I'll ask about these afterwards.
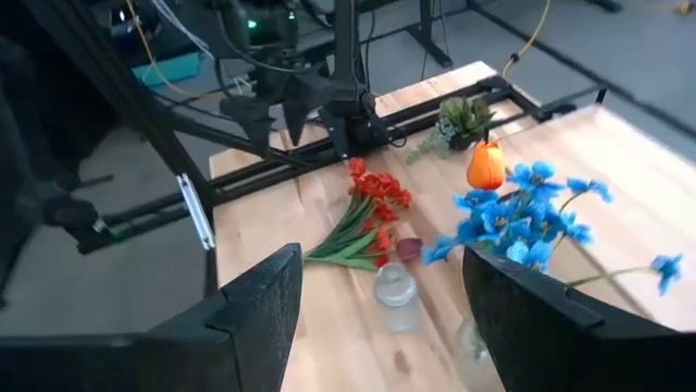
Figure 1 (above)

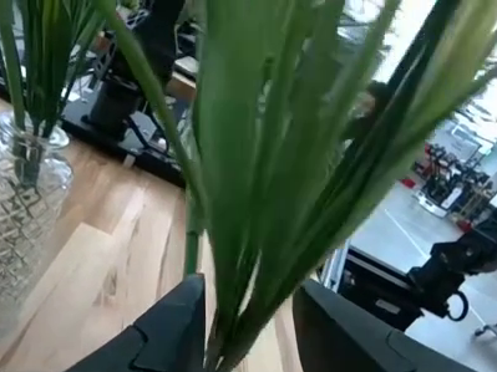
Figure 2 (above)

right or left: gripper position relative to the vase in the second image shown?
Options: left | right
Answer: right
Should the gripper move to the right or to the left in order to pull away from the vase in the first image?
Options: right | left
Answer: left
